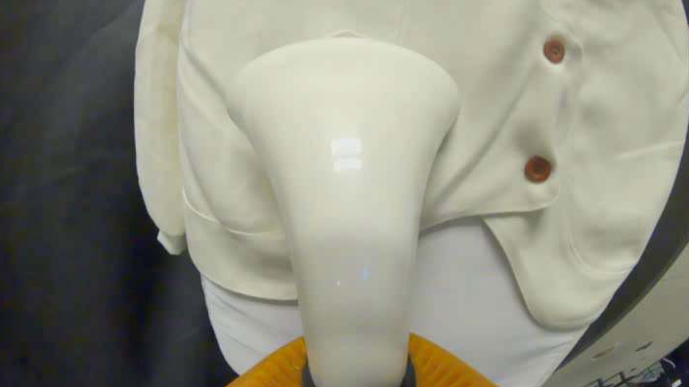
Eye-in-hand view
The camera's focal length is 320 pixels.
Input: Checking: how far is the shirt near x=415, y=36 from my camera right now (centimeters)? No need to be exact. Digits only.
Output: 14
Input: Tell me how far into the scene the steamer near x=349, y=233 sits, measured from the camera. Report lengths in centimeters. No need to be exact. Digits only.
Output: 10
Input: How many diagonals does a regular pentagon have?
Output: A regular pentagon has five diagonals.
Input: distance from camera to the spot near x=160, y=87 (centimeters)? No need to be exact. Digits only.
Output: 18
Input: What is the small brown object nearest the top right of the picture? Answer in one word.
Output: Button
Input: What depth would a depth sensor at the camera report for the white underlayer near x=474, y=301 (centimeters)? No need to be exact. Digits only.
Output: 20
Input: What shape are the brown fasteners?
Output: Round
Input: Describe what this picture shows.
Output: A glossy white tool with a flared head is held over a cream buttoned garment, with white fabric below it and a dark surface to the left.
